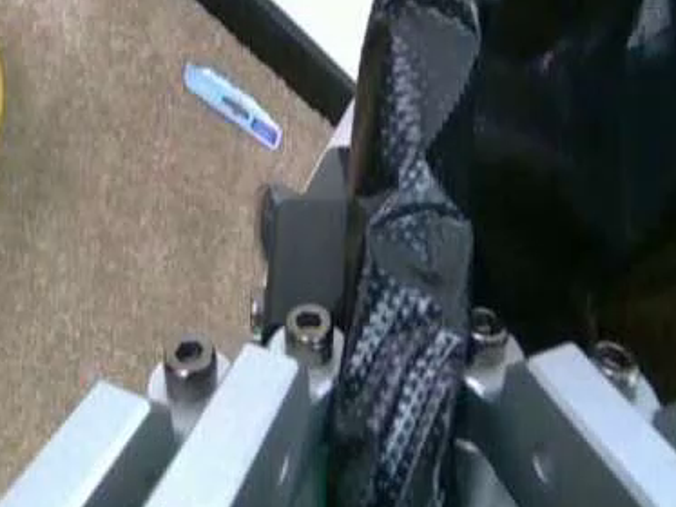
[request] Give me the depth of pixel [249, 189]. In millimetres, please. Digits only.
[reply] 526
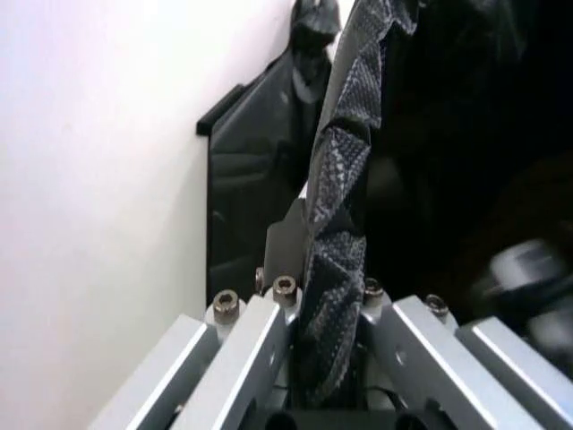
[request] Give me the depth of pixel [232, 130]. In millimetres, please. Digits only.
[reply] 403
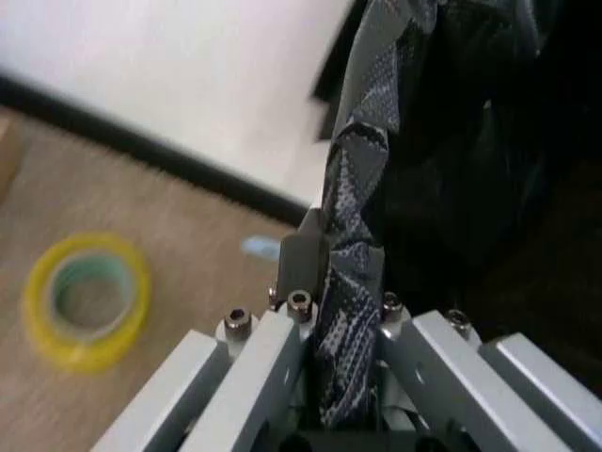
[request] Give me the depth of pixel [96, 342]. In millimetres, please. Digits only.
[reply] 337
